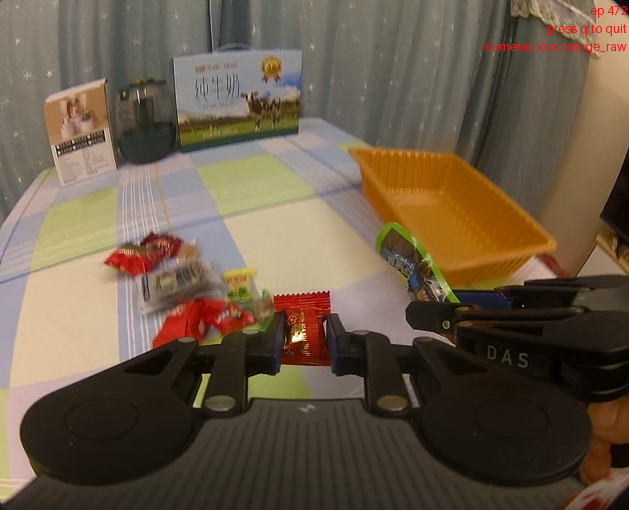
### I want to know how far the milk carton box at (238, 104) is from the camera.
54.0 cm

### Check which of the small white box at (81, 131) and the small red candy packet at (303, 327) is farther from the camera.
the small white box

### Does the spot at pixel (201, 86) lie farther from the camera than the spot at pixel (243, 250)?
yes

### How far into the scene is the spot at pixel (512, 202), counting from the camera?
34.0 cm

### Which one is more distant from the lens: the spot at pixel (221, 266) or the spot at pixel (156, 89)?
the spot at pixel (156, 89)

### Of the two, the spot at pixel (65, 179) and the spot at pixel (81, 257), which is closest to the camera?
the spot at pixel (81, 257)

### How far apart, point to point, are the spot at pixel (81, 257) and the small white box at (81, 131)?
29.2 cm

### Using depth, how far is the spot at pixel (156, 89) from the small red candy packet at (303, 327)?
53.7 cm

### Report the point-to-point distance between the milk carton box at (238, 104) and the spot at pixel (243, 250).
37.0 cm

